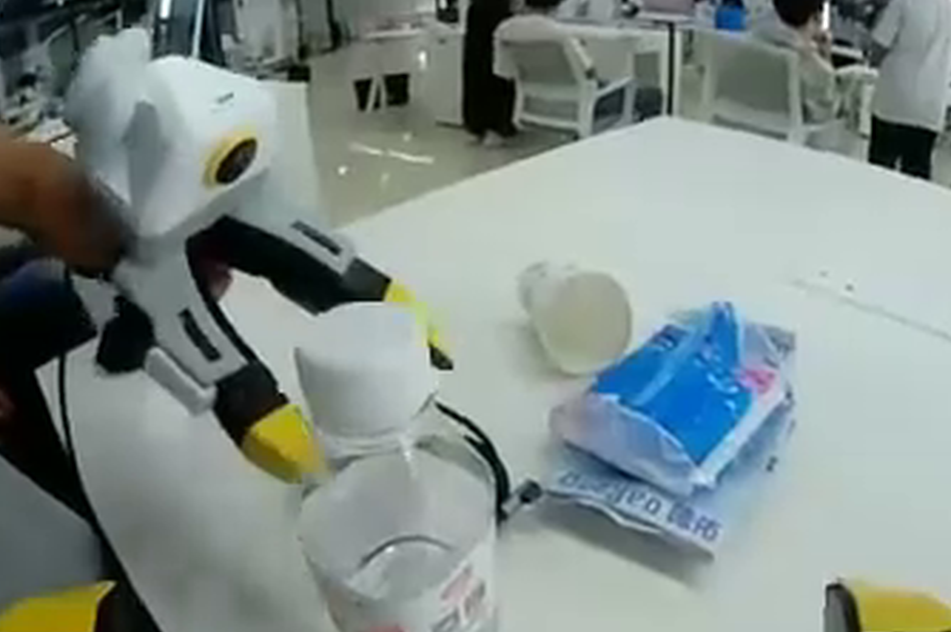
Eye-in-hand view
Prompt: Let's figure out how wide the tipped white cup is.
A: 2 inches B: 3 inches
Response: B

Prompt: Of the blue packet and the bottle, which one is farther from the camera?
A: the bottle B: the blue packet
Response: B

